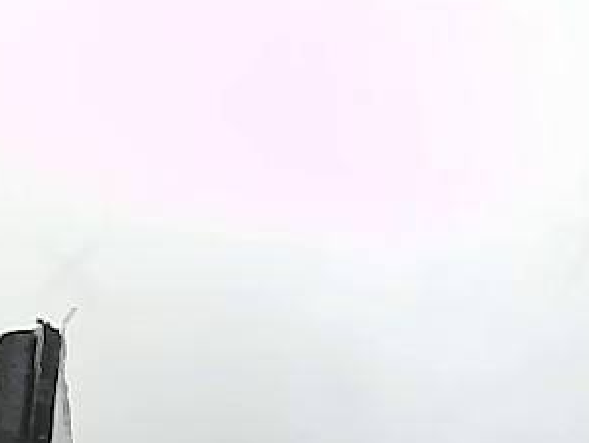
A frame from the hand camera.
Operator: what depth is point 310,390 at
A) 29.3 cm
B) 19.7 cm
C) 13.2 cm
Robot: A) 29.3 cm
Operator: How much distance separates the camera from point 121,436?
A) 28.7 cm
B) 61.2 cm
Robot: A) 28.7 cm
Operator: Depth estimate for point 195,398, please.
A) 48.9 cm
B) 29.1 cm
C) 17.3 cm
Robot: B) 29.1 cm
